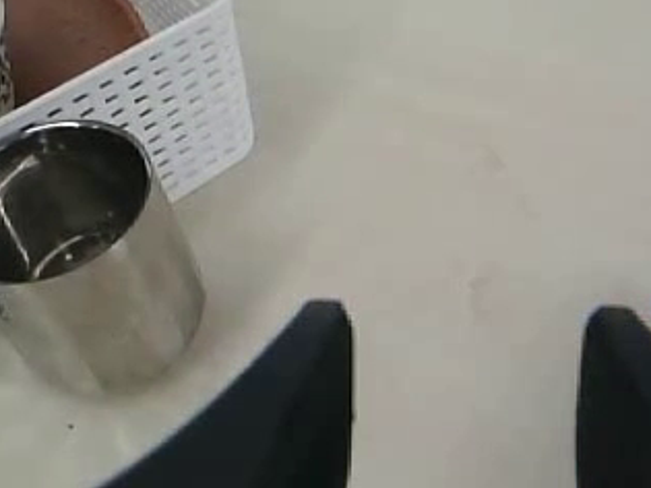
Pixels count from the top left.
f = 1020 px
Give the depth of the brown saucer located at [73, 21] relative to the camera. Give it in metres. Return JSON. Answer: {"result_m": 0.440}
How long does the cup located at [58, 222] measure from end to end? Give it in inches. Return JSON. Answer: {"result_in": 3.7}
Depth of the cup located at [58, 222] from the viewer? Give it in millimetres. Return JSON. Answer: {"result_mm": 352}
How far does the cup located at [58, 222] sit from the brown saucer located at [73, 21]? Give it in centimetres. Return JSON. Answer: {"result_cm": 12.1}
